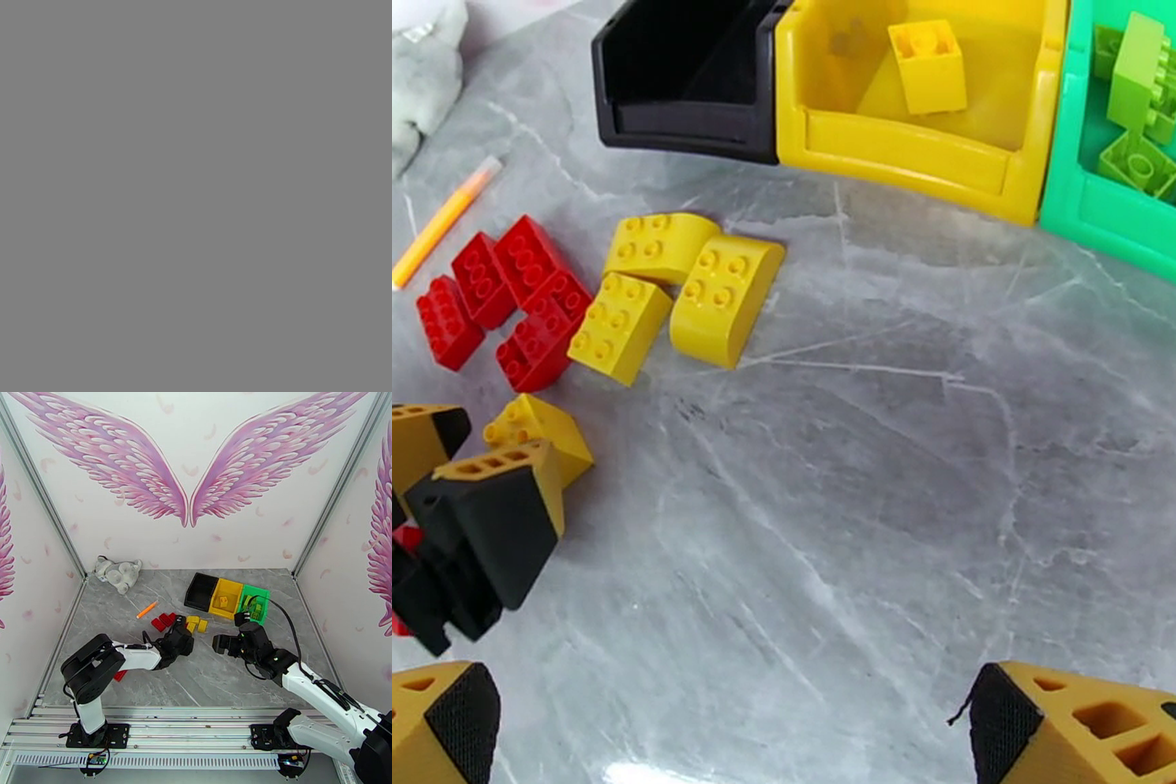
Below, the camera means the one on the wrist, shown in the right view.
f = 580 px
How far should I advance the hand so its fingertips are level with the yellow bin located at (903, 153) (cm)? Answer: ~17.7cm
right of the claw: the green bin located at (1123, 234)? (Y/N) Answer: Y
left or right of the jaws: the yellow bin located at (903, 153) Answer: Right
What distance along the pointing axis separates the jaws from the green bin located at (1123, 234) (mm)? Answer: ~122mm
